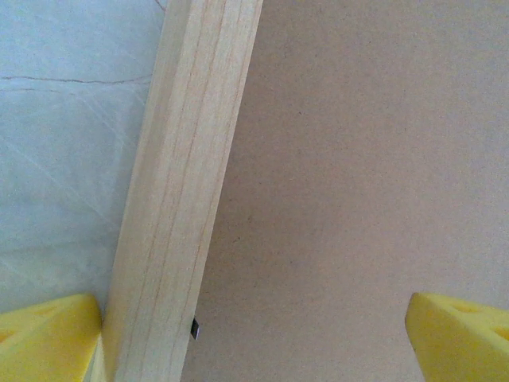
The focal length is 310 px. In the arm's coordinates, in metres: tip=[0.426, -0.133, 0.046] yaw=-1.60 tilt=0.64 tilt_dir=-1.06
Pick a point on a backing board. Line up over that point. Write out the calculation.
Backing board: pixel (358, 159)
Spot straight below the gripper: (214, 280)
Gap right in the picture ≈ 0.071 m
Gap up in the picture ≈ 0.043 m
Picture right, in the arm's axes = (cos(yaw), sin(yaw)) = (cos(-1.60), sin(-1.60)) = (-0.029, -1.000)
Picture up, in the arm's axes = (-sin(yaw), cos(yaw)) = (1.000, -0.029)
Move = gap right × picture right + gap up × picture up = 0.071 × (-0.029, -1.000) + 0.043 × (1.000, -0.029) = (0.041, -0.072) m
Target = tip + move = (0.426, -0.133) + (0.041, -0.072) = (0.467, -0.205) m
Length of the move = √(0.041² + (-0.072)²) = 0.083 m
Lined up to begin with (within 0.02 m)? 0.083 ≥ 0.02, so no
